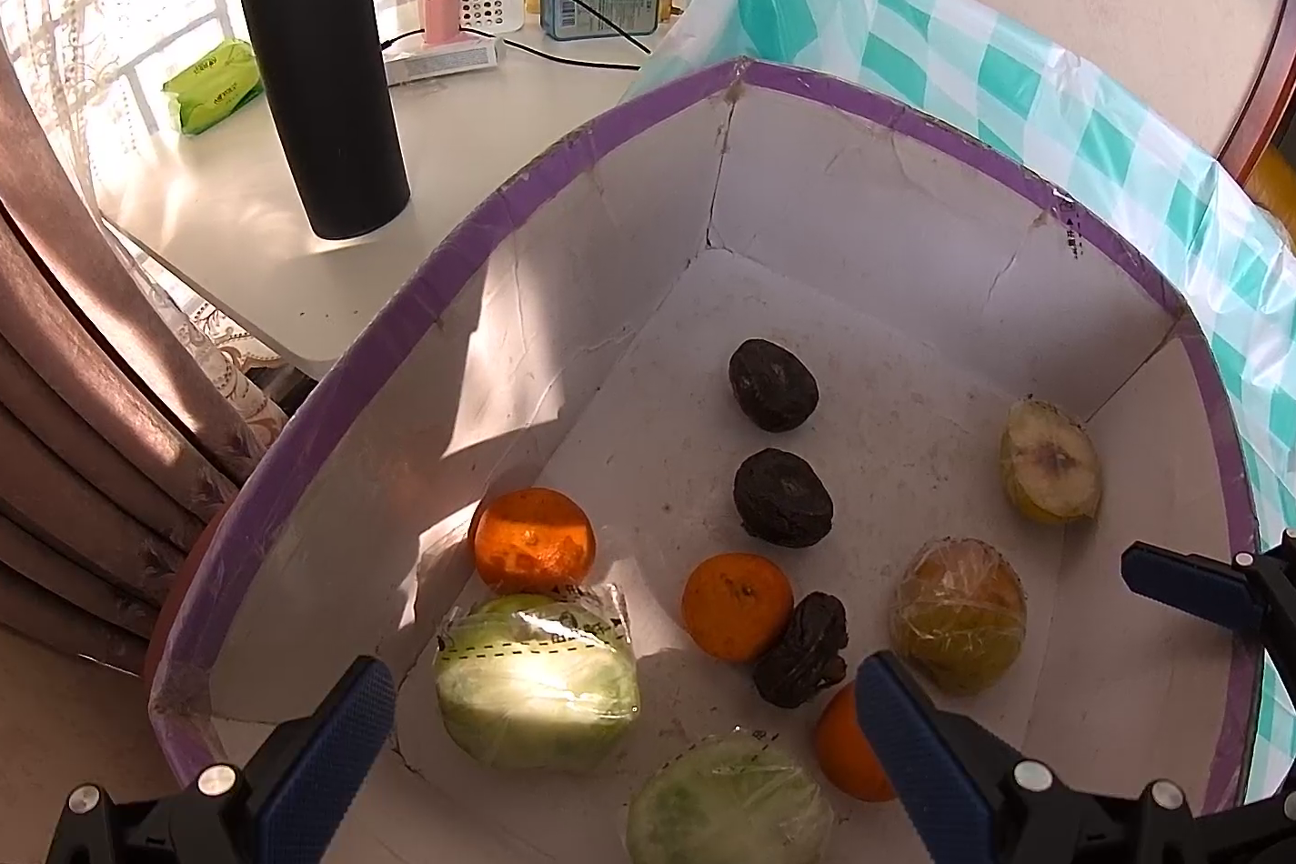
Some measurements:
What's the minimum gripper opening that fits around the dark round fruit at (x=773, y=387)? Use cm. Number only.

4.1

